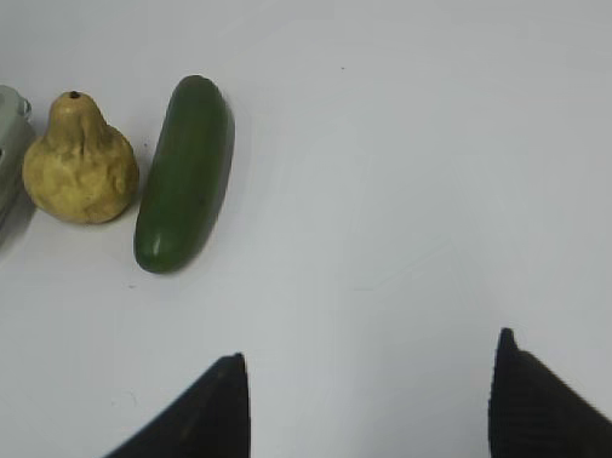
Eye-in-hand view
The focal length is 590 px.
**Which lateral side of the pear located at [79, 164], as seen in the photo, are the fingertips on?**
Right.

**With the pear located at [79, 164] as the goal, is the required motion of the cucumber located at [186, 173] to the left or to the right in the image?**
Left.

